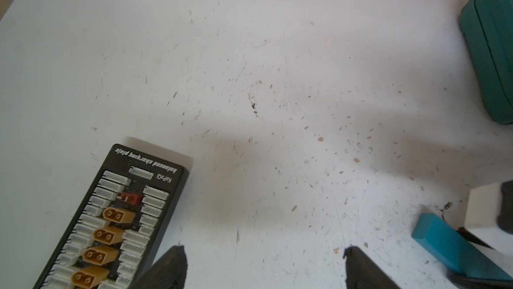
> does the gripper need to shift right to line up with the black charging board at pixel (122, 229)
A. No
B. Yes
A
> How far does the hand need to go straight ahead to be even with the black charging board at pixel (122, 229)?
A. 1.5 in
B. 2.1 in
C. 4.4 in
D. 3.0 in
B
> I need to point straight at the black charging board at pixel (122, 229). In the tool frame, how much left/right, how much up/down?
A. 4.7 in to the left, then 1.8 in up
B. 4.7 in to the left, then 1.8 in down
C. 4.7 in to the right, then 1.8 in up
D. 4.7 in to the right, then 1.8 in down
B
